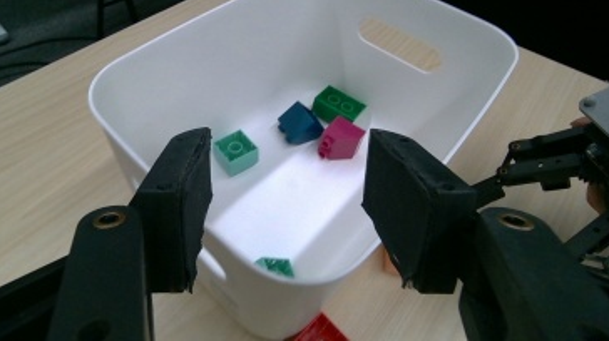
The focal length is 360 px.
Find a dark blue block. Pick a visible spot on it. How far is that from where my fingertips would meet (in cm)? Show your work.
Where the fingertips would meet: pixel (290, 164), depth ~ 11.4 cm
Dark blue block: pixel (300, 126), depth ~ 36.0 cm
Forward = object depth - fingertip depth = 36.0 - 11.4 = 24.6 cm
Right of the fingertips ~ 3.1 cm
Down from the fingertips ~ -2.2 cm
Distance = sqrt(forward**2 + right**2 + down**2) = sqrt(24.6**2 + 3.1**2 + (-2.2)**2) = 24.9 cm
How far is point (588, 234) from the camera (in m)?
0.23
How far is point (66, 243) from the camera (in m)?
0.30
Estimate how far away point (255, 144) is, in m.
0.34
